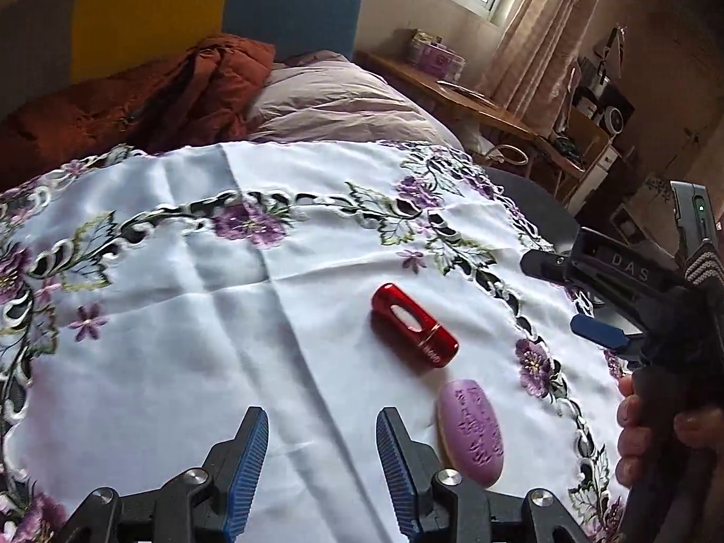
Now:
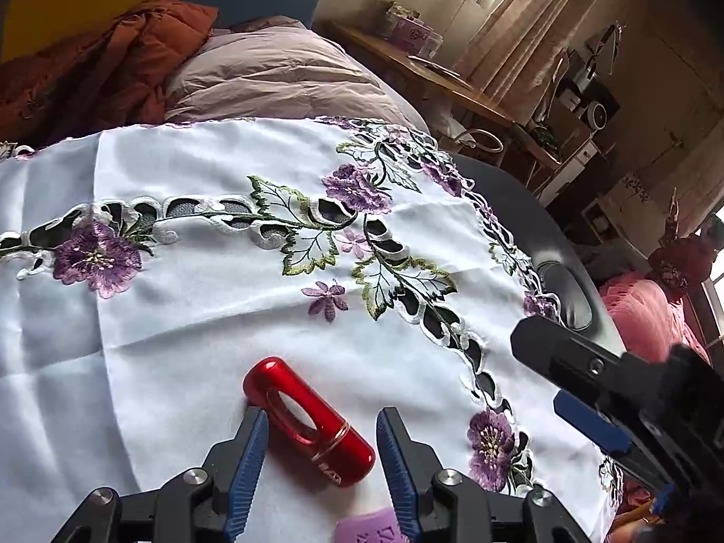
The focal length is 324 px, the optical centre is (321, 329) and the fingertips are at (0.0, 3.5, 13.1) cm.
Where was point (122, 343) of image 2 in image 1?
[283, 276]
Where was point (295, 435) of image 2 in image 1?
[407, 331]
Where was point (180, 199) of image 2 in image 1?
[302, 194]
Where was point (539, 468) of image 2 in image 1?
[573, 390]
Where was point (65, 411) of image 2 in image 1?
[241, 316]
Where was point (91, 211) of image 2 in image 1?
[241, 195]
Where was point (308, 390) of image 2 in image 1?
[414, 303]
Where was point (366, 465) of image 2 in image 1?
[454, 350]
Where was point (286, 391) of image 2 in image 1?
[400, 303]
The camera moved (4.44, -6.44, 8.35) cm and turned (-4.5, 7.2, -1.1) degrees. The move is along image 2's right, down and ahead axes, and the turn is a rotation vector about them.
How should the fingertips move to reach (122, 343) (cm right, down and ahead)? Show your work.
Same point in image 1: (283, 276)
Lens distortion: too large to triangulate
Depth: about 14.0 cm
Right of the camera: about -10.0 cm
Down from the camera: about 0.7 cm
Offset = (right, down, depth) - fingertips = (-10.0, 0.7, 14.0) - (0.0, 3.5, 13.1) = (-10.0, -2.8, 0.9) cm
If I closed now, would that point be between the fingertips? no
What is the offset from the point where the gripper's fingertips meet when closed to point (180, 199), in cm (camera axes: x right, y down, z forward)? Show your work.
Same point in image 1: (302, 194)
Lens distortion: too large to triangulate
Depth: about 19.2 cm
Right of the camera: about -9.5 cm
Down from the camera: about -8.8 cm
Offset = (right, down, depth) - fingertips = (-9.5, -8.8, 19.2) - (0.0, 3.5, 13.1) = (-9.5, -12.3, 6.1) cm
If I closed now, would that point be between the fingertips? no
